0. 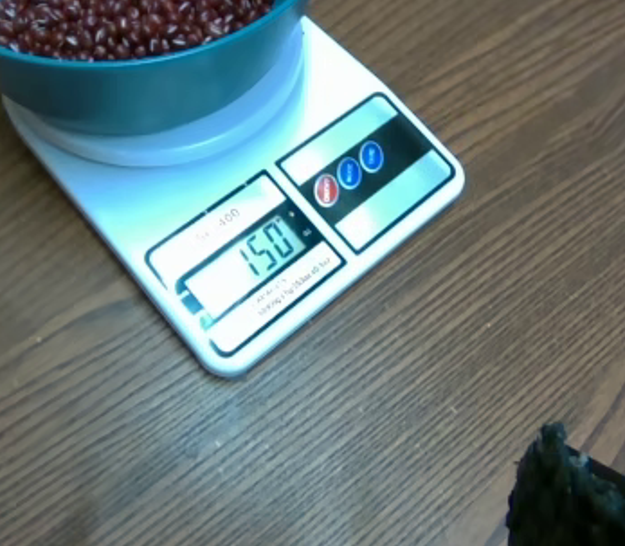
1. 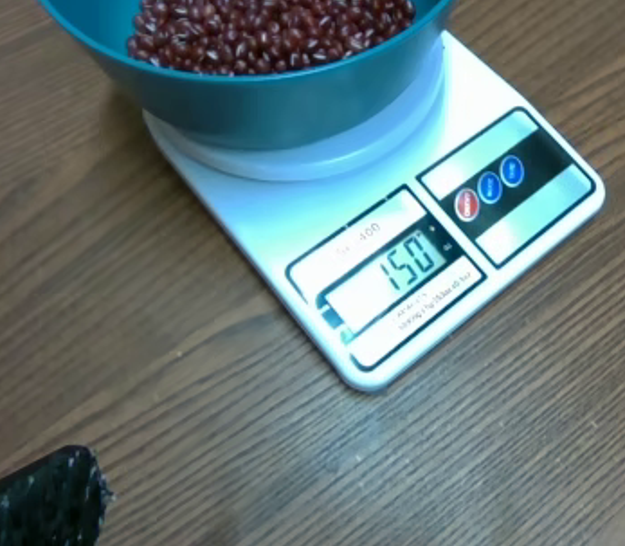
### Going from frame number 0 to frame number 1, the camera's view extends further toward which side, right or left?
left

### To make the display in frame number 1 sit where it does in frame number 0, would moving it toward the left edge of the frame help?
yes

